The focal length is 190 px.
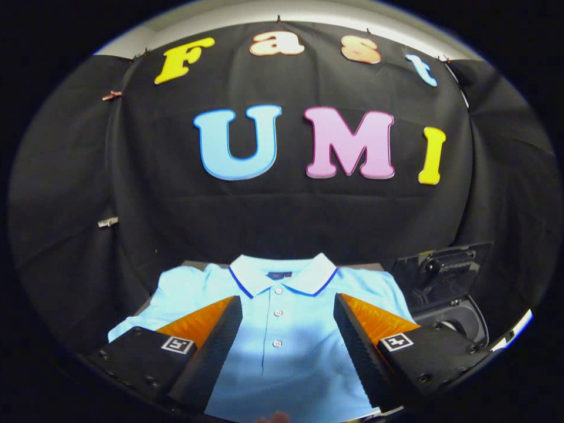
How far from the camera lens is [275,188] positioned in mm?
673

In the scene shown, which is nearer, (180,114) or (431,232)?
(180,114)

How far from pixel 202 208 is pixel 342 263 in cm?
64.6

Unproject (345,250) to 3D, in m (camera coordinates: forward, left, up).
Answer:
(0.768, -0.273, -0.193)

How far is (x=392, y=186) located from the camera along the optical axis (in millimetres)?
668

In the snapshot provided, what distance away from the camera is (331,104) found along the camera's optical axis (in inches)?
21.99

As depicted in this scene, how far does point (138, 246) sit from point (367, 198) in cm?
103.9

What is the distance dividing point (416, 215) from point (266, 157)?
2.317ft

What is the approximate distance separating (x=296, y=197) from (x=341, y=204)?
0.585 ft

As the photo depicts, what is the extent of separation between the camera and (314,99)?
0.552m

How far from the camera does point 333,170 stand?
0.655 meters

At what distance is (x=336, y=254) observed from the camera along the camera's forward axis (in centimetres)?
77.5

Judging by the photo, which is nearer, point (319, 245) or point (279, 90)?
point (279, 90)

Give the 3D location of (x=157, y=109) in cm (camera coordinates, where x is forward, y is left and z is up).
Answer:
(50.9, 50.0, 46.4)

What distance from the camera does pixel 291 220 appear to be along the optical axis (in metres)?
0.719

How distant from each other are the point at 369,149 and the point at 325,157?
0.179 metres

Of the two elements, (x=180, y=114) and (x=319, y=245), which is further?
(x=319, y=245)

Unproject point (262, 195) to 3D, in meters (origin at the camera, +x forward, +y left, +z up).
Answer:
(0.679, 0.071, 0.067)

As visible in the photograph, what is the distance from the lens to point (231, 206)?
0.686 metres

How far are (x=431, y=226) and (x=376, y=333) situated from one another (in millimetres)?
942

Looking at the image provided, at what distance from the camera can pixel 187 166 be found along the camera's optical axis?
616mm
